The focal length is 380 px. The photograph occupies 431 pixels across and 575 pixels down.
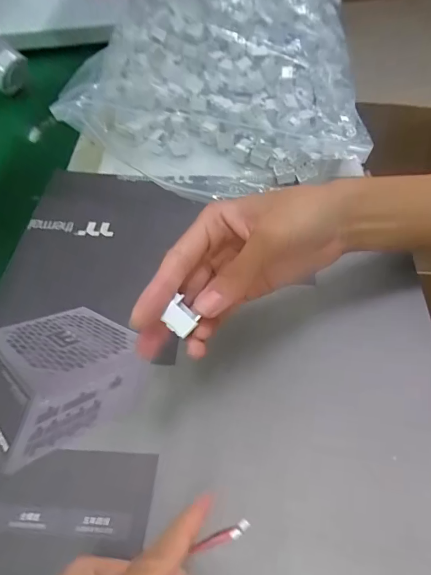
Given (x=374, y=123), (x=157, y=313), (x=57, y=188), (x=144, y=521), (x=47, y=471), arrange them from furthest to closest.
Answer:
(x=374, y=123) → (x=57, y=188) → (x=47, y=471) → (x=144, y=521) → (x=157, y=313)

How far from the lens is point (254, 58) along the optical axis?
16.56 inches

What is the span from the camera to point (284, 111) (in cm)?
40.0

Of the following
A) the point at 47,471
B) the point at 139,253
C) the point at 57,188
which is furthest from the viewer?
the point at 57,188

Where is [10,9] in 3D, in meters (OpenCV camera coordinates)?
(-0.442, -0.604, 0.867)

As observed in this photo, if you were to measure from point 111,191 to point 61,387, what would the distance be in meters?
0.205

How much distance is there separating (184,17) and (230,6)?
2.55 inches

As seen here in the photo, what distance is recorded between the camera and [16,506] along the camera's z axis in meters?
0.243

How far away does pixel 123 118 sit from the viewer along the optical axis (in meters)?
0.445

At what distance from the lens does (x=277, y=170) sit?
390 millimetres

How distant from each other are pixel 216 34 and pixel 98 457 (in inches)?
17.64

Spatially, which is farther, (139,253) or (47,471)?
(139,253)

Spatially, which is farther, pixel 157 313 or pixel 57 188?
pixel 57 188

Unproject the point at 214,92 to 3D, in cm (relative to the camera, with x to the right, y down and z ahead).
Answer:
(-0.1, -22.0, 43.2)

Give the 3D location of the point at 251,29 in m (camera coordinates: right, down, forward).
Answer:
(0.041, -0.288, 0.424)

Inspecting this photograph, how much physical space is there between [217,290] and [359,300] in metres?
0.152

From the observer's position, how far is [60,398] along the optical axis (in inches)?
11.11

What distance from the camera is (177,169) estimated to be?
42.5cm

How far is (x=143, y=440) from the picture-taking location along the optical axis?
258mm

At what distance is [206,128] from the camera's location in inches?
17.27

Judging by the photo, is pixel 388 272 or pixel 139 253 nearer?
pixel 388 272

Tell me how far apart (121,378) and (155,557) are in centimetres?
14.3
